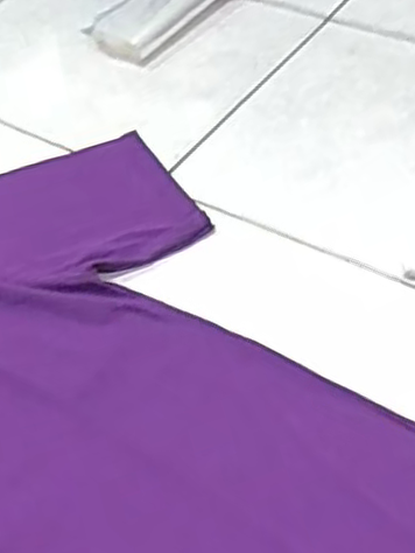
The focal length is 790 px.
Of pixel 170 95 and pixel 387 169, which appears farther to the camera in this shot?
pixel 170 95

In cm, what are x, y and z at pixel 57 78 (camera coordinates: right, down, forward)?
(-17.0, -22.4, 89.4)

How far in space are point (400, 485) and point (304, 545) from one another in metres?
0.08

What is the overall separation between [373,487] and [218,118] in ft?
1.45

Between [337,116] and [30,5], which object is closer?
[337,116]

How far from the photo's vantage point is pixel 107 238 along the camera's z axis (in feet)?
2.33

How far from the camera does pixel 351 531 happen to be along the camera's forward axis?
1.716 feet

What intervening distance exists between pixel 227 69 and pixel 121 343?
1.342 feet

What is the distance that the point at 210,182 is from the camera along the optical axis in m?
0.77

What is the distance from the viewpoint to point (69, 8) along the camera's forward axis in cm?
100.2

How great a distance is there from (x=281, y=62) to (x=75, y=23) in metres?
0.26

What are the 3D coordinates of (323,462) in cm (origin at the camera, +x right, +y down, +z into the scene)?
(8.1, 13.0, 55.7)

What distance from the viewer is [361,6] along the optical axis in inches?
38.45

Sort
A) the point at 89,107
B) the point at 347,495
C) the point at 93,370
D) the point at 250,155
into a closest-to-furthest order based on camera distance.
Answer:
the point at 347,495
the point at 93,370
the point at 250,155
the point at 89,107

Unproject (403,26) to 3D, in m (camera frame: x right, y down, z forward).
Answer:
(0.232, -0.297, 0.961)

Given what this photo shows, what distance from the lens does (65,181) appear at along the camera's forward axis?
0.77 m

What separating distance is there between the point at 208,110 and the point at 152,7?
0.17m

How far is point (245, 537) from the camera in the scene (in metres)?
0.52

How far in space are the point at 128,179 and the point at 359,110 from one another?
0.26m

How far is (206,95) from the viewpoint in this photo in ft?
2.89

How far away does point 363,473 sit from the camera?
552 mm

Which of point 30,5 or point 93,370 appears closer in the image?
point 93,370

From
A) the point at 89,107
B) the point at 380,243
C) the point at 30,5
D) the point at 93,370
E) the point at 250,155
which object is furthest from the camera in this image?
the point at 30,5
